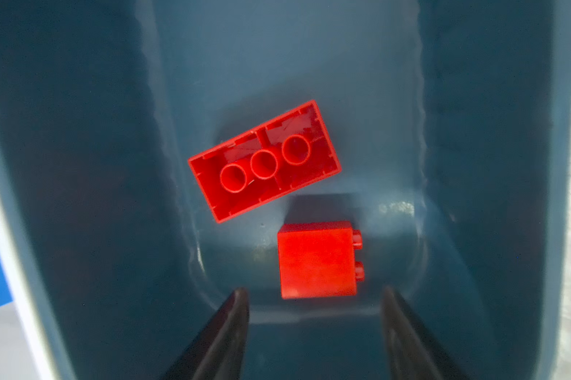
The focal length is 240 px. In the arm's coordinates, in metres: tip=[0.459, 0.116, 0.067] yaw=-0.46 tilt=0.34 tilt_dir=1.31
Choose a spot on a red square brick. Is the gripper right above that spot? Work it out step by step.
Red square brick: at (315, 259)
Spot straight below the gripper: (316, 259)
Offset right in the image ≈ 0.000 m
Offset up in the image ≈ 0.000 m
Image right, in the arm's axes = (cos(yaw), sin(yaw)) = (cos(-0.46), sin(-0.46)) = (0.896, -0.444)
Image up, in the arm's axes = (-sin(yaw), cos(yaw)) = (0.444, 0.896)
Move = offset right · image right + offset up · image up = 0.000 · (0.896, -0.444) + 0.000 · (0.444, 0.896) = (0.000, 0.000) m
Goal = tip + move = (0.459, 0.116) + (0.000, 0.000) = (0.459, 0.116) m
Distance to move = √(0.000² + 0.000²) = 0.000 m
Lined up (within 0.02 m)? 0.000 < 0.02, so yes
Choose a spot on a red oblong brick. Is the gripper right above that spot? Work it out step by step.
Red oblong brick: at (265, 162)
Spot straight below the gripper: (316, 259)
Offset right in the image ≈ -0.024 m
Offset up in the image ≈ 0.047 m
Image right, in the arm's axes = (cos(yaw), sin(yaw)) = (cos(-0.46), sin(-0.46)) = (0.896, -0.444)
Image up, in the arm's axes = (-sin(yaw), cos(yaw)) = (0.444, 0.896)
Move = offset right · image right + offset up · image up = -0.024 · (0.896, -0.444) + 0.047 · (0.444, 0.896) = (-0.001, 0.053) m
Goal = tip + move = (0.459, 0.116) + (-0.001, 0.053) = (0.458, 0.169) m
Distance to move = √((-0.001)² + 0.053²) = 0.053 m
Lined up (within 0.02 m)? 0.053 ≥ 0.02, so no
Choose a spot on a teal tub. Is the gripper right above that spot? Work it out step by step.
Teal tub: at (97, 132)
Spot straight below the gripper: (316, 259)
Offset right in the image ≈ -0.089 m
Offset up in the image ≈ 0.061 m
Image right, in the arm's axes = (cos(yaw), sin(yaw)) = (cos(-0.46), sin(-0.46)) = (0.896, -0.444)
Image up, in the arm's axes = (-sin(yaw), cos(yaw)) = (0.444, 0.896)
Move = offset right · image right + offset up · image up = -0.089 · (0.896, -0.444) + 0.061 · (0.444, 0.896) = (-0.053, 0.094) m
Goal = tip + move = (0.459, 0.116) + (-0.053, 0.094) = (0.406, 0.210) m
Distance to move = √((-0.053)² + 0.094²) = 0.108 m
Lined up (within 0.02 m)? 0.108 ≥ 0.02, so no
